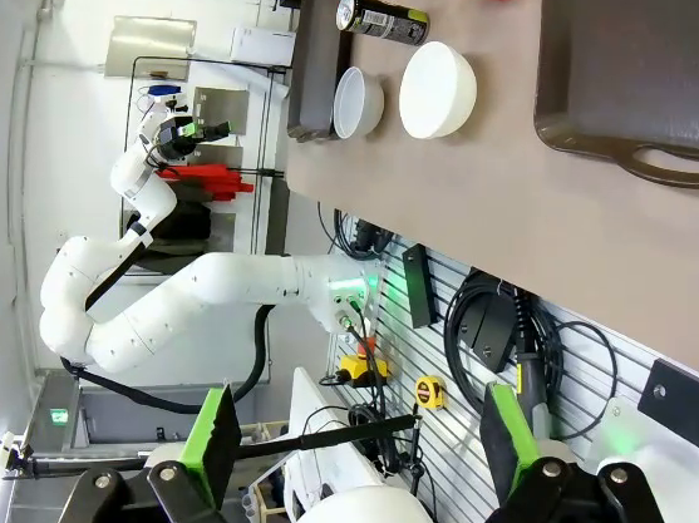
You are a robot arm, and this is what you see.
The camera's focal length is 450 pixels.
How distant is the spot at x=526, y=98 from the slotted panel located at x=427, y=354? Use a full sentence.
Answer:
The distance separating the slotted panel located at x=427, y=354 and the spot at x=526, y=98 is roughly 20.6 in.
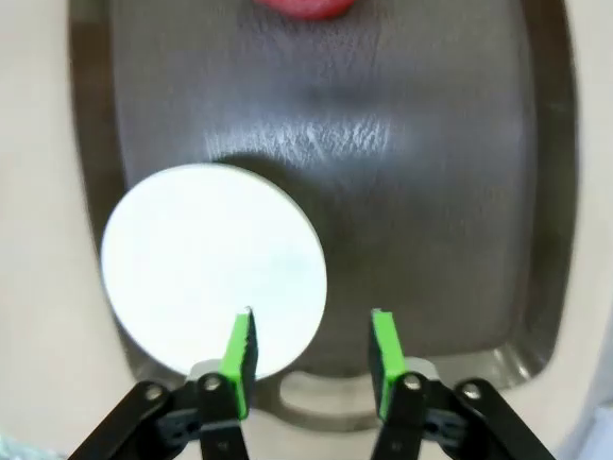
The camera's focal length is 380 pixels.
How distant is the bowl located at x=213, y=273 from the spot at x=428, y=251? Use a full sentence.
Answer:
The distance separating the spot at x=428, y=251 and the bowl located at x=213, y=273 is roughly 4.9 in.
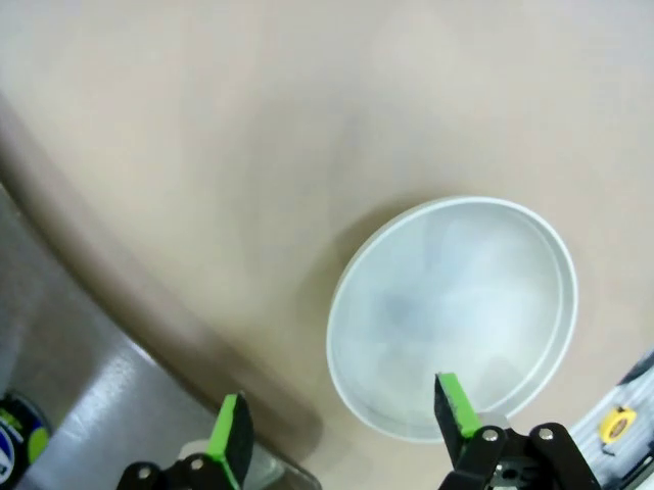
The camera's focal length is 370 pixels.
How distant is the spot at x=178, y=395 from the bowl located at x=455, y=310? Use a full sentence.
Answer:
The distance separating the bowl located at x=455, y=310 and the spot at x=178, y=395 is roughly 6.5 in.
